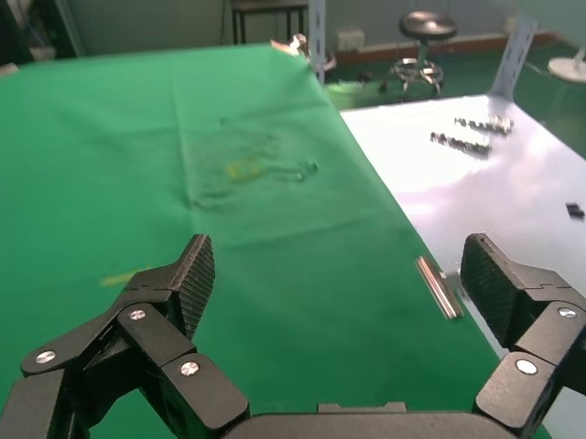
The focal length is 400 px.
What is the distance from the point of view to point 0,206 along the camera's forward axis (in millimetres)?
523

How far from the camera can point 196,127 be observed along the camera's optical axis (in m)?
0.648

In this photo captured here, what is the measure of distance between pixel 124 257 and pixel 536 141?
31.49 inches

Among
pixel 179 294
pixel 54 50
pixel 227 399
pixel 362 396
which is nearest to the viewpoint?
pixel 227 399

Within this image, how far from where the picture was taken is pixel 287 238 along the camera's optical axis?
47.6 centimetres

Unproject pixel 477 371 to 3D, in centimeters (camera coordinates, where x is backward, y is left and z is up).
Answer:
(-34.6, -16.6, -13.7)

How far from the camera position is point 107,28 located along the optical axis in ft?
7.799

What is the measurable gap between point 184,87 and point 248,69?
0.435 ft

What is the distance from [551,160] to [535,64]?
2.682m

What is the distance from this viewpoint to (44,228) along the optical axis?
0.494m

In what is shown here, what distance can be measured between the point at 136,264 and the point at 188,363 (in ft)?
1.301

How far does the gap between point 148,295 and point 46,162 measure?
1.883 ft

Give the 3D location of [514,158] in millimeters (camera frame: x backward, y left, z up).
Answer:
(-752, -432, 119)

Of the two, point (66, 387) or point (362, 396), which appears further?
point (362, 396)

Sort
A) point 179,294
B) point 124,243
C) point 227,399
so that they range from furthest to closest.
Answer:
point 124,243
point 179,294
point 227,399

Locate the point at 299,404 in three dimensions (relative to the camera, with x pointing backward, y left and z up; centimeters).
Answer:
(-33.4, -0.6, -15.6)

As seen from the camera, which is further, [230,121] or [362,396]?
[230,121]

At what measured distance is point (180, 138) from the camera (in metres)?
0.626

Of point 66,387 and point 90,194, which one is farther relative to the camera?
point 90,194

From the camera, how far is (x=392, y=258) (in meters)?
0.447

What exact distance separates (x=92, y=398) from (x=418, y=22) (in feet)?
8.672

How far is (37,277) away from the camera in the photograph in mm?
442

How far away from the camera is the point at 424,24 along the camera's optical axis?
7.530 feet
